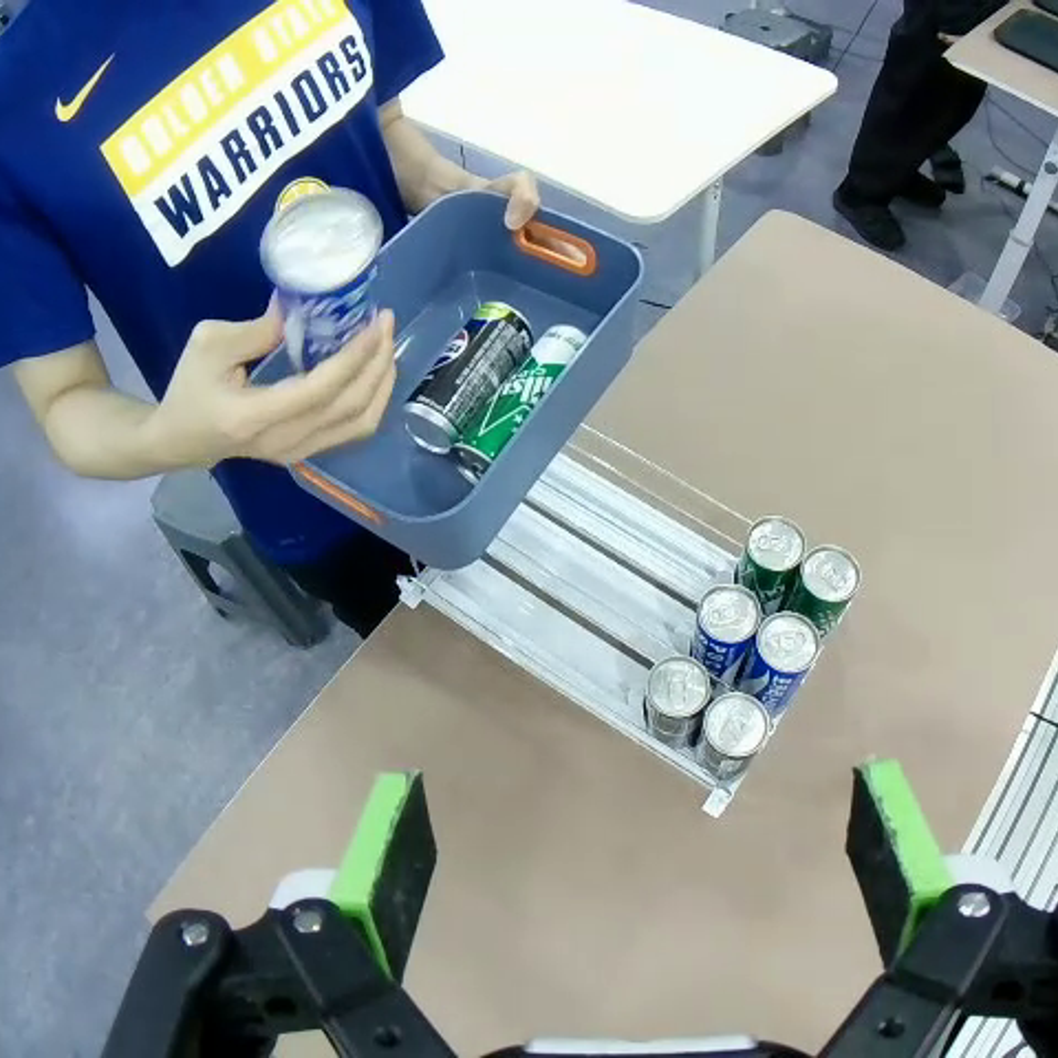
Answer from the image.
If the green can at (827, 583) were moved slightly leftward in the frame, would it get farther from the black can at (490, 347) in the image? -> no
Assuming the lens faces south, is the blue can at (730, 611) west or east of the black can at (490, 347)? -> west
Is a small rightward camera yaw a good way to centre the blue can at (730, 611)? -> yes
